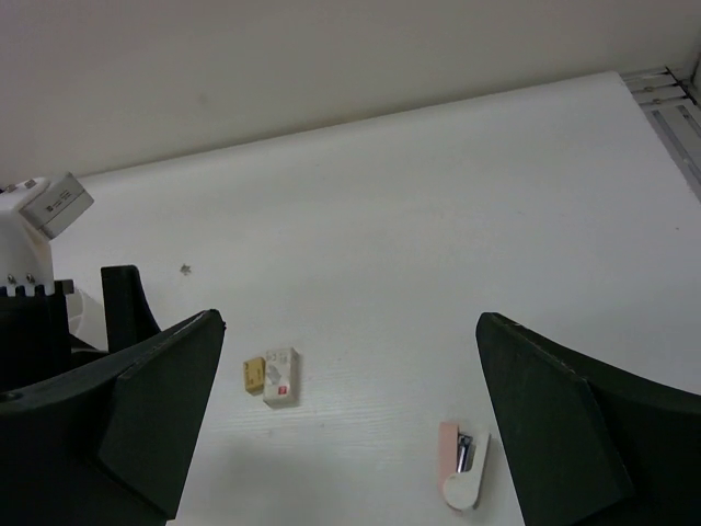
distance from fingertips to the white eraser located at 280,389?

12.0 inches

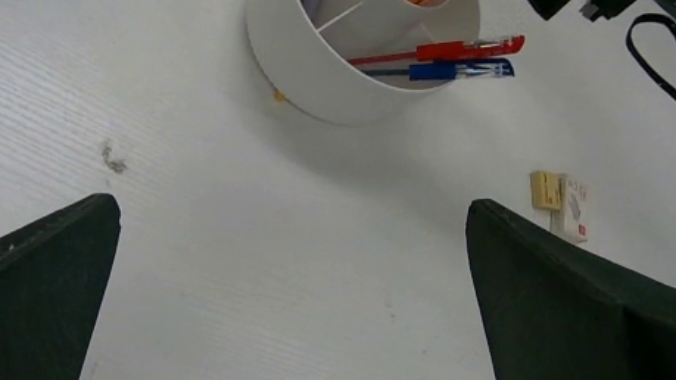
distance from fingertips to the small cream eraser block located at 544,184?

15.9 inches

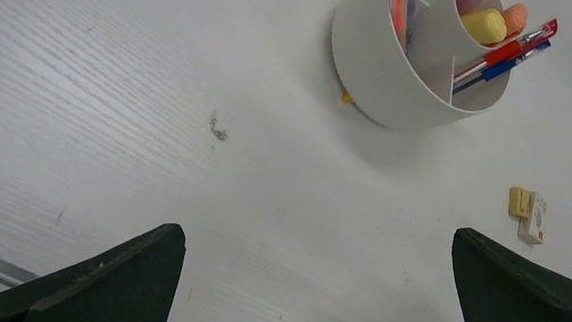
distance from fingertips to the blue pen located at 497,69?

11.7 inches

